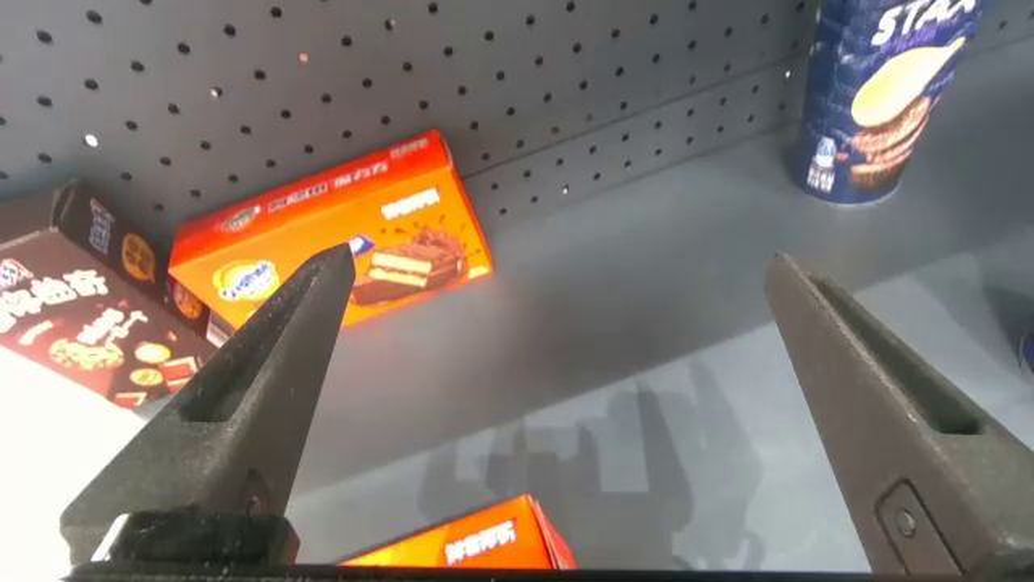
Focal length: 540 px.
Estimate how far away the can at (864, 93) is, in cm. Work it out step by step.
Real size ≈ 6.9 cm
Edges: (807, 82), (932, 106)
Size in the image = √((932 − 807)² + (106 − 82)²) = 127 px
Depth = focal length × real size / size in the image = 540 × 6.9 / 127 = 29.3 cm
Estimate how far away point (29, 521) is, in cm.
33.8
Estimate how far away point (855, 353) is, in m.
0.09
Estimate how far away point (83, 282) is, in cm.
28.7
